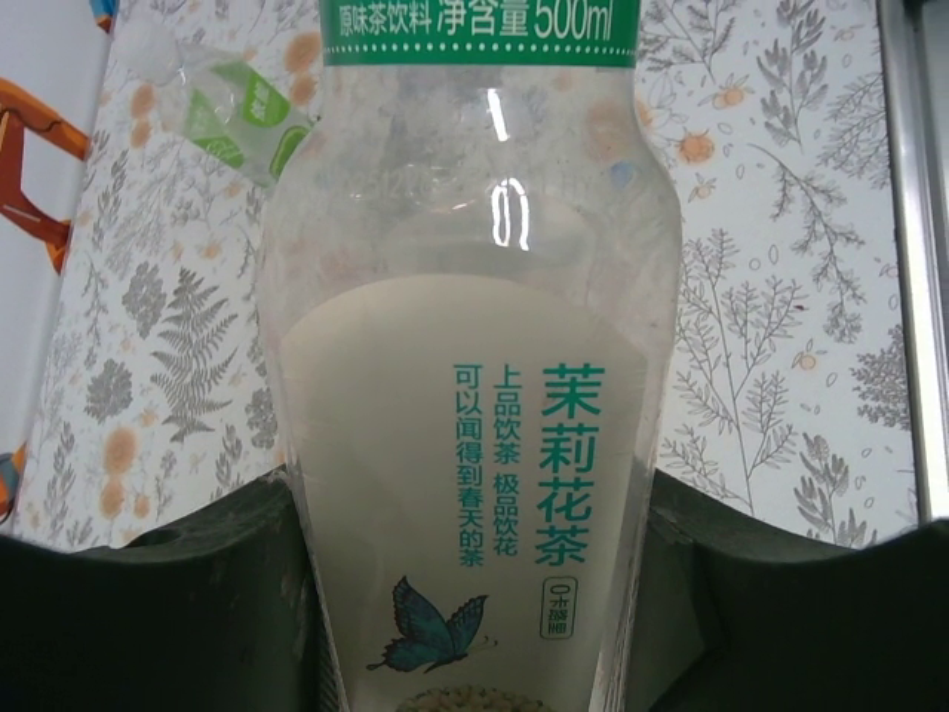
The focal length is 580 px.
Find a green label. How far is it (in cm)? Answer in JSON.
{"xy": [582, 33], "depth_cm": 6.4}
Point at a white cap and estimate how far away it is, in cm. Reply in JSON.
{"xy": [143, 45], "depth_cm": 34.5}
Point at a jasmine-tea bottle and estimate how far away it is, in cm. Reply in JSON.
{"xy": [469, 278], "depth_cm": 6.5}
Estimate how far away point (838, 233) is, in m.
0.319
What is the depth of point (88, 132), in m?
0.653
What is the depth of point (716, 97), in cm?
36.0
